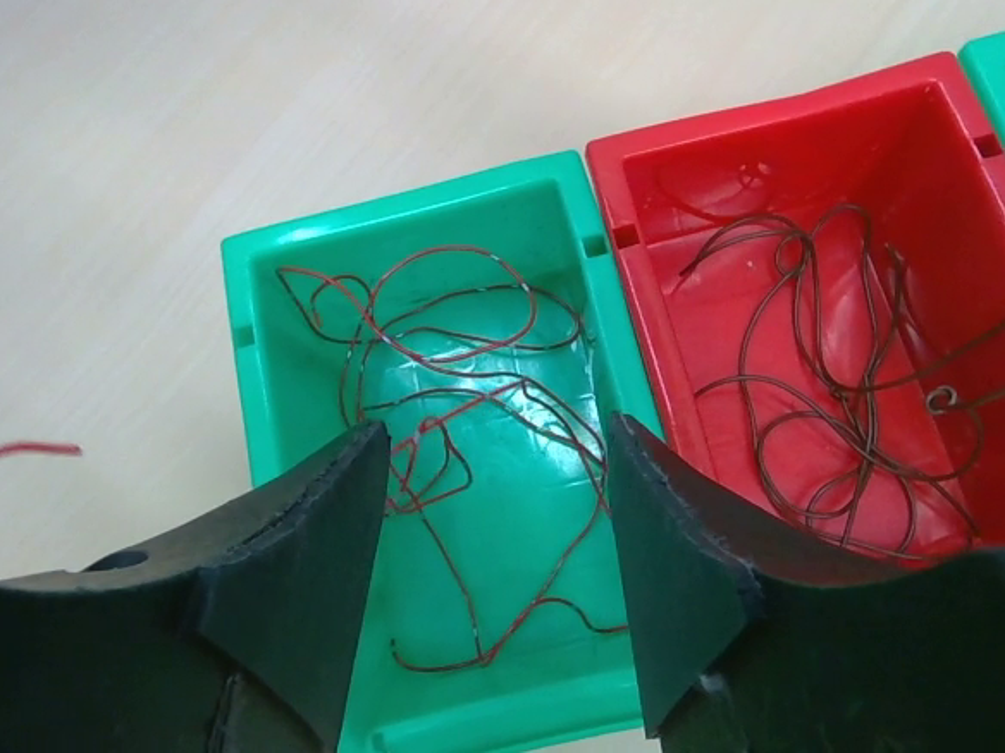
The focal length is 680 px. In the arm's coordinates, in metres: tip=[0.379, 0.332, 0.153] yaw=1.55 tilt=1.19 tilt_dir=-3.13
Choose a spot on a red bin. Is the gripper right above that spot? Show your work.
Red bin: at (775, 109)
Going straight down, the gripper lands at: (540, 492)
Offset right in the image ≈ 0.083 m
Offset up in the image ≈ 0.107 m
Image right, in the arm's axes = (cos(yaw), sin(yaw)) = (cos(1.55), sin(1.55)) = (0.021, 1.000)
Image up, in the arm's axes = (-sin(yaw), cos(yaw)) = (-1.000, 0.021)
Move = offset right × image right + offset up × image up = 0.083 × (0.021, 1.000) + 0.107 × (-1.000, 0.021) = (-0.105, 0.085) m
New position = tip + move = (0.379, 0.332) + (-0.105, 0.085) = (0.274, 0.417) m
Length of the move = √((-0.105)² + 0.085²) = 0.135 m
Lined up (within 0.02 m)? 0.135 ≥ 0.02, so no
